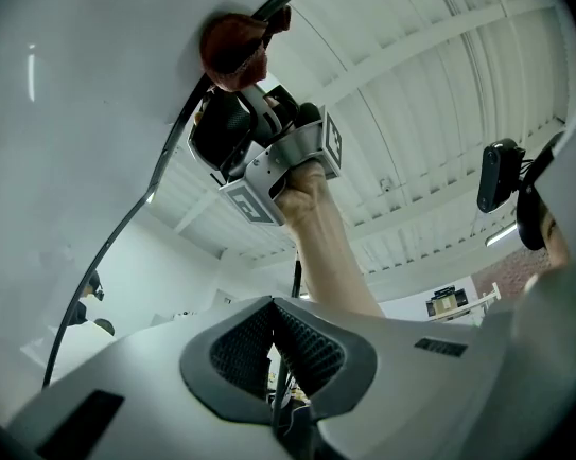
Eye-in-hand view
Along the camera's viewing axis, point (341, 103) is 0.95 metres out.
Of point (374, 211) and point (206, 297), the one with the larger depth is point (206, 297).
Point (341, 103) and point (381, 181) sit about 0.84 metres from each other.
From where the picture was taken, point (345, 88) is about 0.80 metres away.
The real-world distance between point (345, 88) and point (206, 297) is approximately 2.91 metres.
